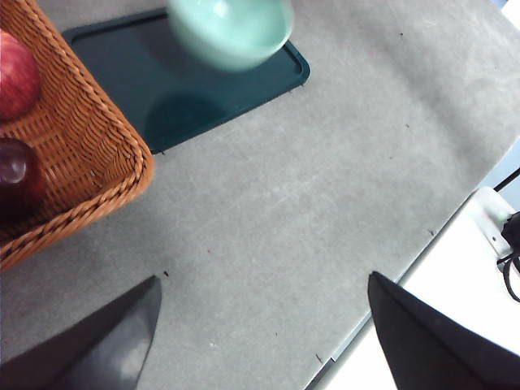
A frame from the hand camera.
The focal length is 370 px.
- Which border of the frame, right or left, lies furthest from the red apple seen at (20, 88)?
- Right
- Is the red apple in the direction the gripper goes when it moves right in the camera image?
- No
